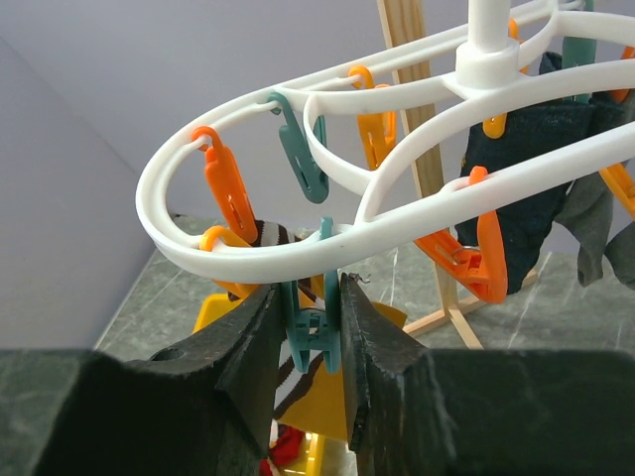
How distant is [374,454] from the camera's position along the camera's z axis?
0.065 meters

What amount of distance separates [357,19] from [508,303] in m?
0.438

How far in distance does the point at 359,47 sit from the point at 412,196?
0.251 meters

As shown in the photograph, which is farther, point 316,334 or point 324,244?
point 316,334

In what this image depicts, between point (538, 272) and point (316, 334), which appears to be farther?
point (538, 272)

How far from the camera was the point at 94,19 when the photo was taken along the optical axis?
21.59 inches

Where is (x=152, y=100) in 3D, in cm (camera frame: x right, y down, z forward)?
(-29.0, -22.7, 65.0)

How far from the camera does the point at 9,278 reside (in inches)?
26.45

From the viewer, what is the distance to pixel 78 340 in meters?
0.790

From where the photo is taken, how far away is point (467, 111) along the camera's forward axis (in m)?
0.160

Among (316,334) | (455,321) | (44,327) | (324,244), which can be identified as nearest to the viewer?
(324,244)

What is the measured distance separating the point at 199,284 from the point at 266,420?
72.5 centimetres

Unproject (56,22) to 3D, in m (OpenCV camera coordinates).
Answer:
(-0.403, -0.320, 0.578)

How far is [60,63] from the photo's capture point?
65.0 centimetres

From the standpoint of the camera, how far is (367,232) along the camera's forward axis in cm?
12.6

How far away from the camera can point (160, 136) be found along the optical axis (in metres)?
0.723

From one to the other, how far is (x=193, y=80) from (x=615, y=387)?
63.9cm

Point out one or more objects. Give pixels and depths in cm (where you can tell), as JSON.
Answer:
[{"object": "navy sock", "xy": [520, 232]}, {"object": "teal clip", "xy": [311, 332], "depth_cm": 14.4}]
